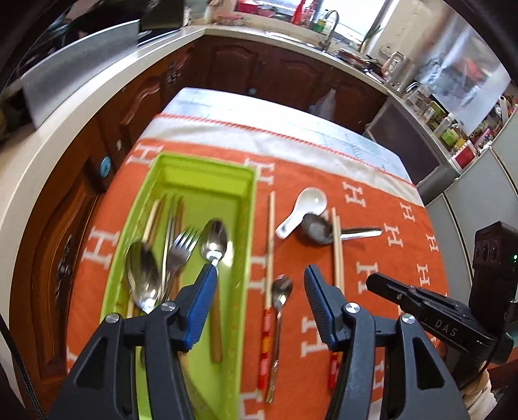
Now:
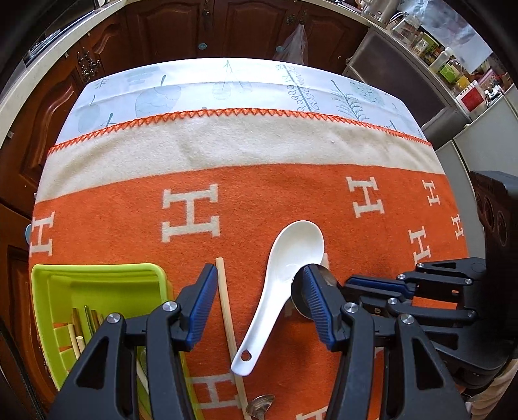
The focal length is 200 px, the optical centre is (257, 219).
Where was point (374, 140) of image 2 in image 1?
[365, 170]
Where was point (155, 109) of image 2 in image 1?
[240, 121]
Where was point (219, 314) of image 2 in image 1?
[266, 219]
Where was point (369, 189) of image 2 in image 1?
[356, 192]
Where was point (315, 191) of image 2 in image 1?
[323, 182]
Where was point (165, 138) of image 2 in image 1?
[246, 136]
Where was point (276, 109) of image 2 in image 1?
[307, 141]
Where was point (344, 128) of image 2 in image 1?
[345, 159]
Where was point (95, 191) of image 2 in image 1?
[200, 146]
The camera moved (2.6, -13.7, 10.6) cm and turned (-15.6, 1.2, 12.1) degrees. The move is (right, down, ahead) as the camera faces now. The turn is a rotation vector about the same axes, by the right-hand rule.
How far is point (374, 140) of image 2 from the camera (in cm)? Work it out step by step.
In image 1: (365, 170)
Lens distortion: too large to triangulate
Estimated depth ≈ 22.4 cm
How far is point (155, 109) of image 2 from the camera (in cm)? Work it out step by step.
In image 1: (240, 121)
Lens distortion: too large to triangulate
Estimated depth ≈ 17.5 cm
